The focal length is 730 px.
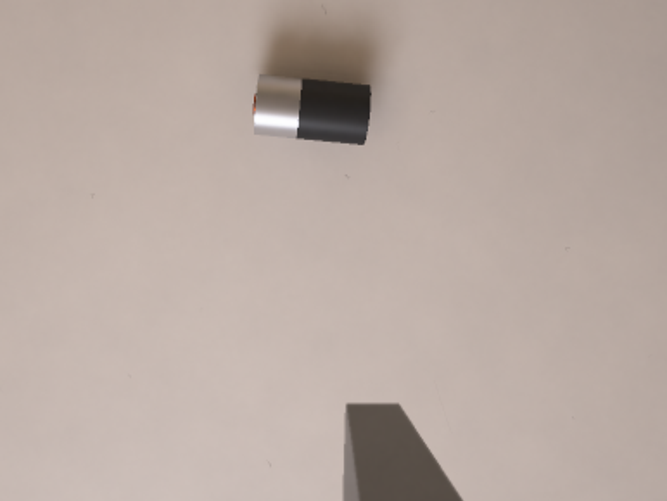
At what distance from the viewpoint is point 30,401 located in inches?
17.94

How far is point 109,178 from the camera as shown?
1.372 feet

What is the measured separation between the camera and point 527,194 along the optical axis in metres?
0.434

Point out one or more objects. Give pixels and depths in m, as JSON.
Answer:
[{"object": "battery", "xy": [311, 109], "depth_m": 0.381}]

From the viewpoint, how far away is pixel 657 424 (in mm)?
483

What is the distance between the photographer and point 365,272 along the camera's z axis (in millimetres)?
443
